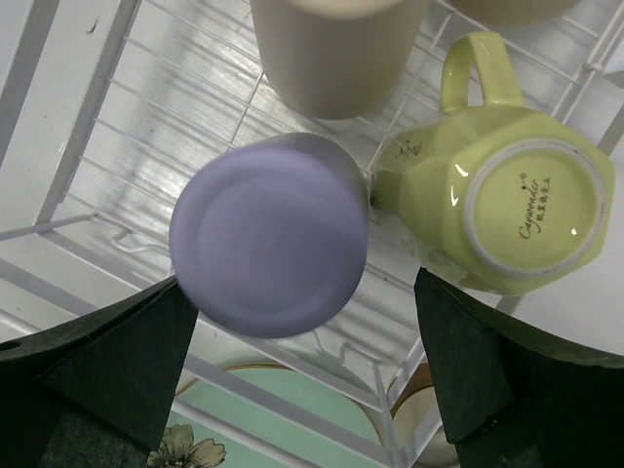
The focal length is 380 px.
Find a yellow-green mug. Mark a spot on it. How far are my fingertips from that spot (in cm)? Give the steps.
Where the fingertips would meet: at (305, 279), depth ~ 14.9 cm
Yellow-green mug: at (501, 192), depth ~ 12.7 cm
Ahead = object depth - fingertip depth = 12.7 - 14.9 = -2.2 cm
Right of the fingertips ~ 6.6 cm
Down from the fingertips ~ -3.2 cm
Straight-line distance = sqrt(ahead**2 + right**2 + down**2) = sqrt((-2.2)**2 + 6.6**2 + (-3.2)**2) = 7.7 cm
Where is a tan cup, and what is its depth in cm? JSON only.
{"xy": [334, 56], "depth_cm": 13.3}
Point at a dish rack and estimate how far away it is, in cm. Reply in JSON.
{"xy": [161, 88], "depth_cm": 27.4}
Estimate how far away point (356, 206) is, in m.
0.10
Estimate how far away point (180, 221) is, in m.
0.11
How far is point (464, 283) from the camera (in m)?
0.15
